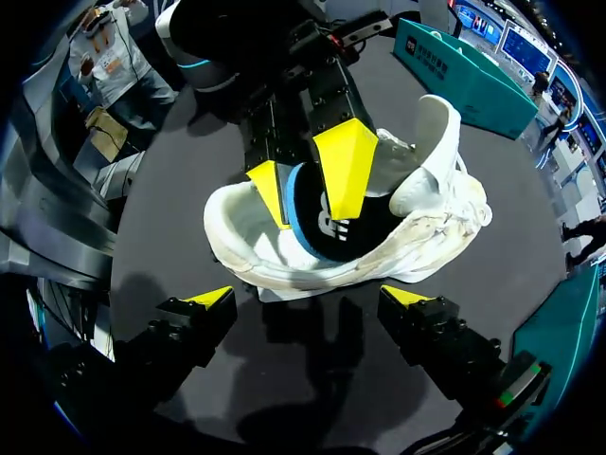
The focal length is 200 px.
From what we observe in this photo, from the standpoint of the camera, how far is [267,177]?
0.316 feet

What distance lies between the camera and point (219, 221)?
9.2 cm

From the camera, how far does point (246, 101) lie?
0.11 metres

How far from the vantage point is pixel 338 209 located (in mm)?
78

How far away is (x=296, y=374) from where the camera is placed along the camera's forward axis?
153 mm

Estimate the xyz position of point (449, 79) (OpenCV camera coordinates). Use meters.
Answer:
(0.291, -0.285, 0.257)

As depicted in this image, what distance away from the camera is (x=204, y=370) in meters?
0.15

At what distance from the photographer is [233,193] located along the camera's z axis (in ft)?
0.34

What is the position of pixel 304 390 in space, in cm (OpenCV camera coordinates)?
(-0.3, 17.1, 14.5)

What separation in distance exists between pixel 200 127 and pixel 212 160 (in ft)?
0.33

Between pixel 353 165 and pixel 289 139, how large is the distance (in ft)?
0.15

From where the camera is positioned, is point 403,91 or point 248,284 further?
point 403,91

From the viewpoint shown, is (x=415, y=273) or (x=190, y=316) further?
(x=415, y=273)

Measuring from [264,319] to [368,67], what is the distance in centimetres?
54.1

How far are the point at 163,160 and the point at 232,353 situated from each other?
12.13 inches

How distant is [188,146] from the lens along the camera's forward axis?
0.28 m
